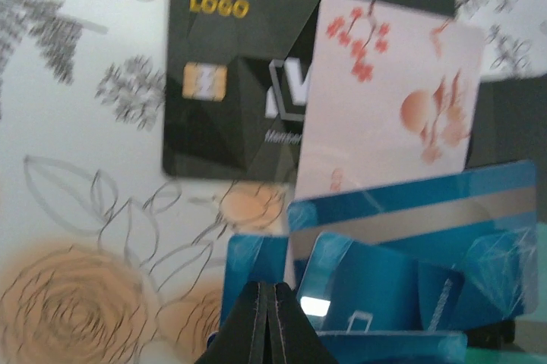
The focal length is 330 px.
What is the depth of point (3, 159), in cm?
8.2
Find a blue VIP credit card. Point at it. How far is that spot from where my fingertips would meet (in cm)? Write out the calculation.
Where the fingertips would meet: pixel (268, 299), depth ≈ 9.5 cm
Blue VIP credit card: pixel (371, 290), depth ≈ 10.2 cm
Forward = object depth − fingertip depth = 10.2 − 9.5 = 0.7 cm
Right of the fingertips ≈ 3.2 cm
Down from the fingertips ≈ -0.1 cm
Total distance = √(forward² + right² + down²) = √(0.7² + 3.2² + (-0.1)²) = 3.3 cm
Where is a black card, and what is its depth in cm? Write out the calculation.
Location: (241, 41)
Edge pixels: (166, 84), (306, 91)
Size in the image = √((306 − 166)² + (91 − 84)²) = 140 px
Real size ≈ 3.9 cm
Depth = focal length × real size / size in the image = 330 × 3.9 / 140 = 9.2 cm
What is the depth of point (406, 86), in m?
0.099
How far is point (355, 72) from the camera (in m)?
0.096
